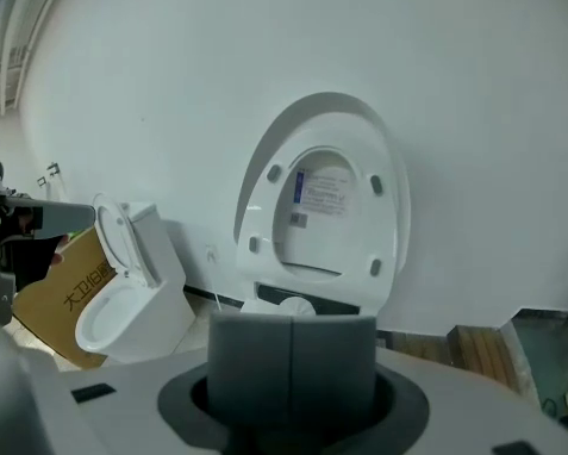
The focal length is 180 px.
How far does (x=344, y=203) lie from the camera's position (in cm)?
42.8

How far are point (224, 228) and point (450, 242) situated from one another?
837 mm

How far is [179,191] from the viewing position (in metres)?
0.703

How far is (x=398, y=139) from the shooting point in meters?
0.394

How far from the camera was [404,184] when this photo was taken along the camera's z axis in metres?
0.324

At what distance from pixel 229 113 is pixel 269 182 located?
28.1 centimetres

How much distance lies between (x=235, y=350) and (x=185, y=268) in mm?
1099

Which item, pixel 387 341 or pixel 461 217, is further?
pixel 387 341

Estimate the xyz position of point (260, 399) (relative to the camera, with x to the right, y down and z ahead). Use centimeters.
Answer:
(-1.1, 6.8, 5.3)

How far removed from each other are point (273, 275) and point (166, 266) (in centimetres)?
57.1

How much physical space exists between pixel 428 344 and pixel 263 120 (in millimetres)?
1193

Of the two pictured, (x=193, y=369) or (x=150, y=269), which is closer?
(x=193, y=369)

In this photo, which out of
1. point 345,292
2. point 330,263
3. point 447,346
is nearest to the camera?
point 345,292

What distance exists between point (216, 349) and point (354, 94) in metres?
0.531

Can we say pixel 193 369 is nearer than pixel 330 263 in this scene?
Yes

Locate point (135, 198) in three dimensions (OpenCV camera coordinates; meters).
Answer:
(-0.788, -0.174, 0.820)

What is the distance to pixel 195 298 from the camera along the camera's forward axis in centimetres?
108.0

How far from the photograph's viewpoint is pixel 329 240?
1.524 ft

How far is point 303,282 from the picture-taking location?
0.423 m

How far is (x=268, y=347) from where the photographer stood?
5.9 centimetres

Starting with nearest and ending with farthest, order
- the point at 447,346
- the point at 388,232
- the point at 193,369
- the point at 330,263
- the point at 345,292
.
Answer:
the point at 193,369, the point at 388,232, the point at 345,292, the point at 330,263, the point at 447,346

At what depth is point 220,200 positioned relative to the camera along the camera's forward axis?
2.170ft

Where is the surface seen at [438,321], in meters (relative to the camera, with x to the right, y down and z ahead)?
(0.751, 0.435, 0.619)
